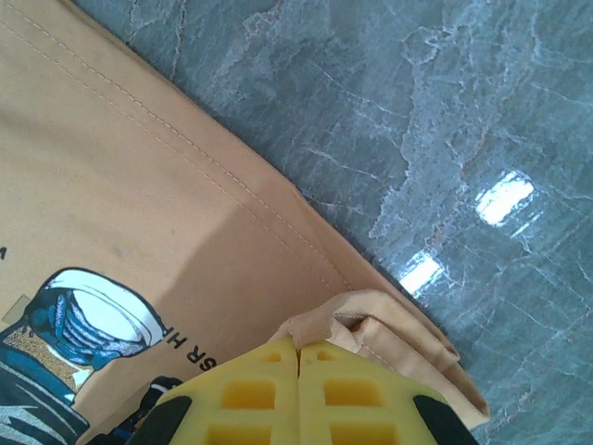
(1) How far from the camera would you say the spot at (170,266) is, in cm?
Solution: 14.0
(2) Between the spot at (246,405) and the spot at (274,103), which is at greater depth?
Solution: spot at (274,103)
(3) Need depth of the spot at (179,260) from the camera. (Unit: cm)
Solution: 13.9
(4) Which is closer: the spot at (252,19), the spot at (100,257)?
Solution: spot at (252,19)
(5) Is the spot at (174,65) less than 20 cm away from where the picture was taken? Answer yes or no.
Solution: Yes
